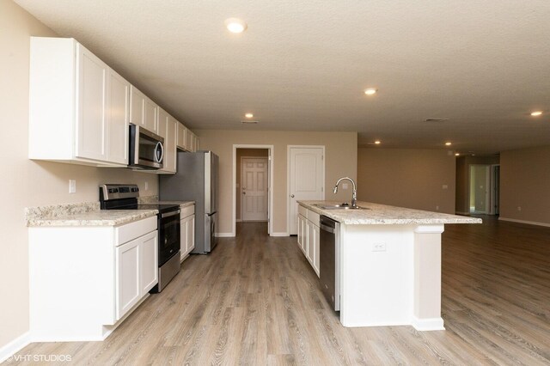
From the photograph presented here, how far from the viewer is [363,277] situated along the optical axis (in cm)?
233

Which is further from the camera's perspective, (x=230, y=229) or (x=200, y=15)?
(x=230, y=229)

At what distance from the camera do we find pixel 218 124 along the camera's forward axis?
538 centimetres

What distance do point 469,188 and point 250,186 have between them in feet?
27.1

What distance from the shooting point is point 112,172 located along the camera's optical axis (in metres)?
3.10

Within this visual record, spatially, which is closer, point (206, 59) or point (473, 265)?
point (206, 59)

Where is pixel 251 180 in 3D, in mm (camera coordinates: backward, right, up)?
(-8773, -735, 67)

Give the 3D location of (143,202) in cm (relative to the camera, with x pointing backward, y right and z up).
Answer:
(-392, -182, -27)

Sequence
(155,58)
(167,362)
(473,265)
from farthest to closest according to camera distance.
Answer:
1. (473,265)
2. (155,58)
3. (167,362)

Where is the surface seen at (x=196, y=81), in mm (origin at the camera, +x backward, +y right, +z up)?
(-3197, -891, 1154)

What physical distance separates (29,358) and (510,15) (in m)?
3.95

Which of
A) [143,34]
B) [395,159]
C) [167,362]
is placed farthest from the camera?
[395,159]

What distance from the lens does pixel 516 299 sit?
279 centimetres

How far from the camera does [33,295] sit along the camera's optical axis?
2.01m

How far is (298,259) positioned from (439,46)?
3.17m

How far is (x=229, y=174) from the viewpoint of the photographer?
5.97 metres

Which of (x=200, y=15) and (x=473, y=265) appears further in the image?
(x=473, y=265)

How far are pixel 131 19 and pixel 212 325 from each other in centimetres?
241

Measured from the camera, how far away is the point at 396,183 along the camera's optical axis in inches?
352

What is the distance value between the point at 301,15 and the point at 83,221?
83.3 inches

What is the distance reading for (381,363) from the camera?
1814 millimetres

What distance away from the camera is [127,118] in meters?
2.78

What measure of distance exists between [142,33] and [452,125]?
546 cm
